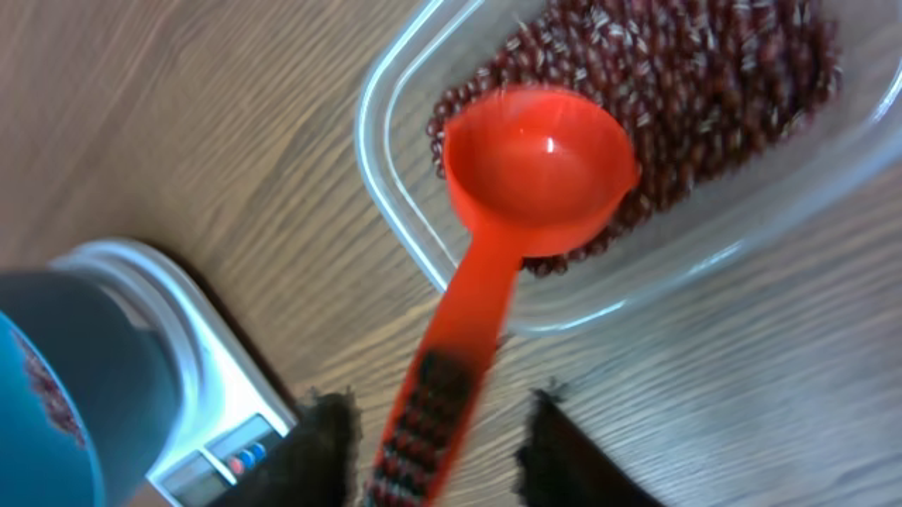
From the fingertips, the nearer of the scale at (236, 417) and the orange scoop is the orange scoop.
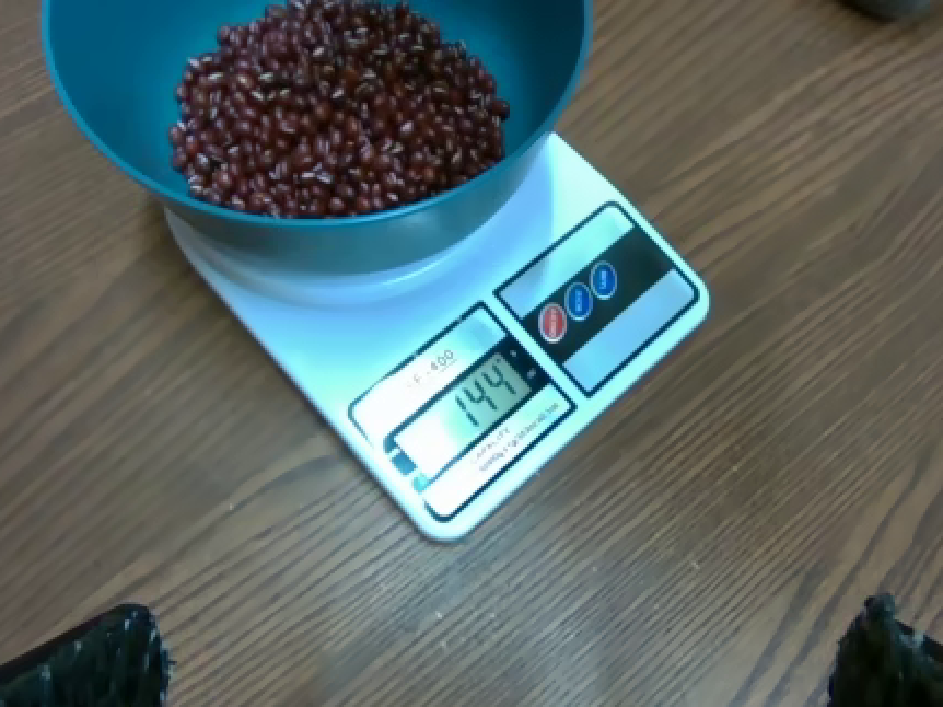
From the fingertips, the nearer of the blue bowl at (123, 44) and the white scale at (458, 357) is the white scale.
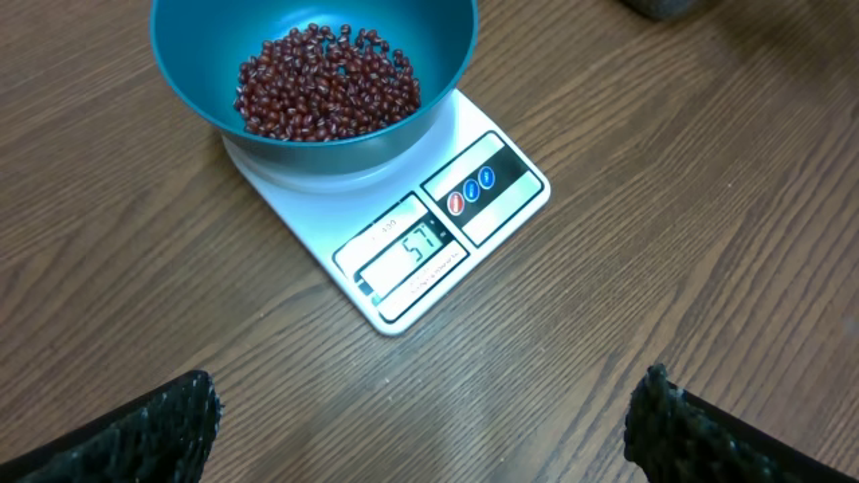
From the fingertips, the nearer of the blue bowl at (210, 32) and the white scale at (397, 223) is the white scale.
